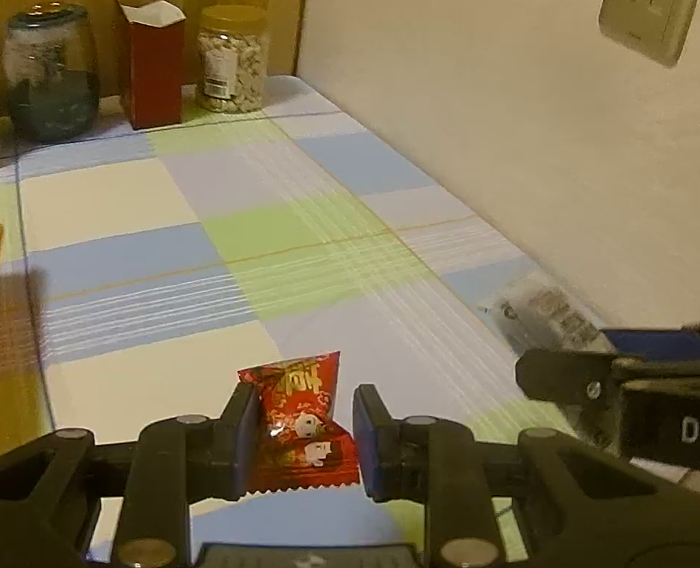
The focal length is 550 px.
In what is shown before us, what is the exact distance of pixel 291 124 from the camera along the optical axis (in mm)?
731

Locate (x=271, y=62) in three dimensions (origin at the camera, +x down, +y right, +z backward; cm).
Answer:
(-36.4, -12.6, -84.5)

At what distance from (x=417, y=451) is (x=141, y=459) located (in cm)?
5.1

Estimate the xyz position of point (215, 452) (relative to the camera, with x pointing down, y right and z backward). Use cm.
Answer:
(3.2, -2.5, -9.8)

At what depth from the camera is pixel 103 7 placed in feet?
2.096

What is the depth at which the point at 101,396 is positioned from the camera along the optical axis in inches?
13.72

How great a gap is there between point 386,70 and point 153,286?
0.437 metres

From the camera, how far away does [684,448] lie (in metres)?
0.120

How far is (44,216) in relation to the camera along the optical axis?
49.4 cm

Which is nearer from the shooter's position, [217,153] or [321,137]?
[217,153]

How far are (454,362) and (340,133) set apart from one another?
0.407 m

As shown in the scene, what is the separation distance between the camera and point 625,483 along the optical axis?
0.078 metres

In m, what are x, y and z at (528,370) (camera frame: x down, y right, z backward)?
(0.032, 0.066, -0.195)

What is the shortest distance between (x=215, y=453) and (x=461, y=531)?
0.050m

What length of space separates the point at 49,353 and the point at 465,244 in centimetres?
40.7

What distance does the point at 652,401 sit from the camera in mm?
126

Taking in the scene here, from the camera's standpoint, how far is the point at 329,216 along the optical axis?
0.565m

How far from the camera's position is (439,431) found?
0.101 m

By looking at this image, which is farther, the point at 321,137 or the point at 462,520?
the point at 321,137

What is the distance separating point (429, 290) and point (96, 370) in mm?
291

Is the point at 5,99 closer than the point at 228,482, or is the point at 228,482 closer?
the point at 228,482

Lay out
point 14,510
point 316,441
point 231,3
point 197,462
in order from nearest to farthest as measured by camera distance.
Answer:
point 14,510
point 197,462
point 316,441
point 231,3

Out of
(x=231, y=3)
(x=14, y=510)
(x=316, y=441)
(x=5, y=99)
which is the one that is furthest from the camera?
(x=231, y=3)
